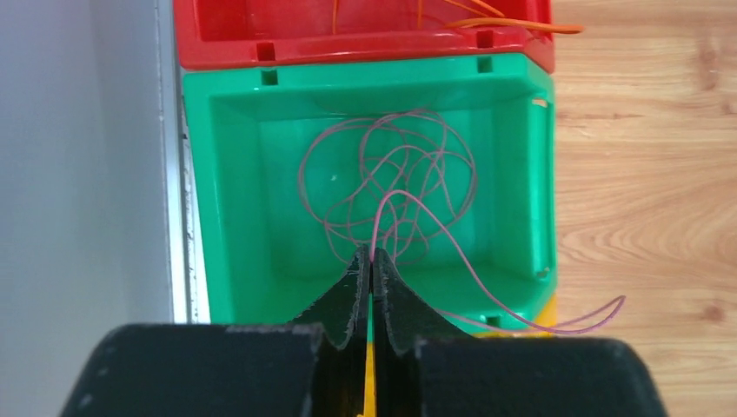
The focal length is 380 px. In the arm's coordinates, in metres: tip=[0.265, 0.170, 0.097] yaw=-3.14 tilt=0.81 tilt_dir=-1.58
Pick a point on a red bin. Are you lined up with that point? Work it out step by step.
Red bin: pixel (377, 21)
Going straight down, the gripper lands at: (369, 227)
Gap right in the picture ~ 0.003 m
Gap up in the picture ~ 0.125 m
Picture right, in the arm's axes = (cos(yaw), sin(yaw)) = (cos(-3.14), sin(-3.14)) = (-1.000, -0.002)
Picture up, in the arm's axes = (-sin(yaw), cos(yaw)) = (0.002, -1.000)
Move = gap right * picture right + gap up * picture up = 0.003 * (-1.000, -0.002) + 0.125 * (0.002, -1.000) = (-0.003, -0.125) m
New position = tip + move = (0.265, 0.170) + (-0.003, -0.125) = (0.262, 0.045) m
Length of the move = sqrt((-0.003)**2 + (-0.125)**2) = 0.125 m
Lined up (within 0.02 m)? 0.125 >= 0.02, so no
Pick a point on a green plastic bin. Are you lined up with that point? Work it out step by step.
Green plastic bin: pixel (507, 234)
Going straight down, the gripper lands at: (369, 227)
Gap right in the picture ~ 0.082 m
Gap up in the picture ~ -0.001 m
Picture right, in the arm's axes = (cos(yaw), sin(yaw)) = (cos(-3.14), sin(-3.14)) = (-1.000, -0.002)
Picture up, in the arm's axes = (-sin(yaw), cos(yaw)) = (0.002, -1.000)
Move = gap right * picture right + gap up * picture up = 0.082 * (-1.000, -0.002) + (-0.001) * (0.002, -1.000) = (-0.082, 0.001) m
New position = tip + move = (0.265, 0.170) + (-0.082, 0.001) = (0.183, 0.171) m
Length of the move = sqrt((-0.082)**2 + 0.001**2) = 0.082 m
Lined up (within 0.02 m)? 0.082 >= 0.02, so no
